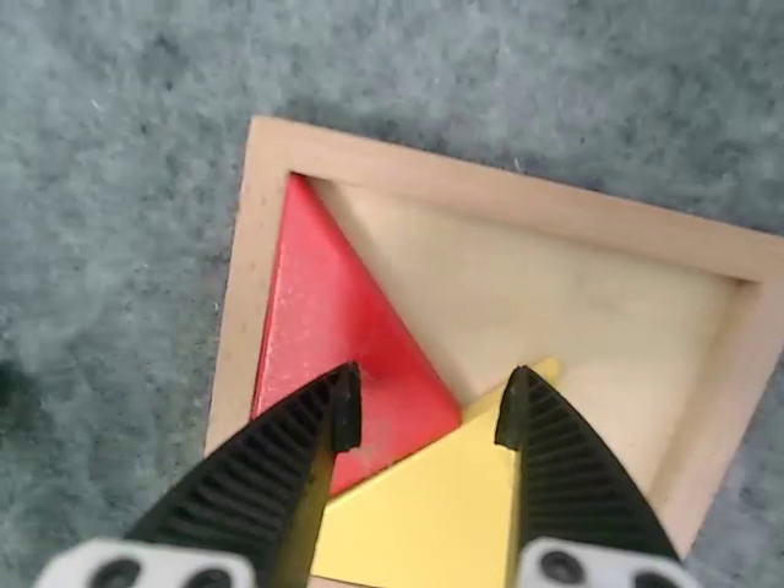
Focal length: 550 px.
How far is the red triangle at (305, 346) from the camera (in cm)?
13.9
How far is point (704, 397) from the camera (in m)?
0.13
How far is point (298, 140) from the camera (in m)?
0.12
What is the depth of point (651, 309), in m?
0.13
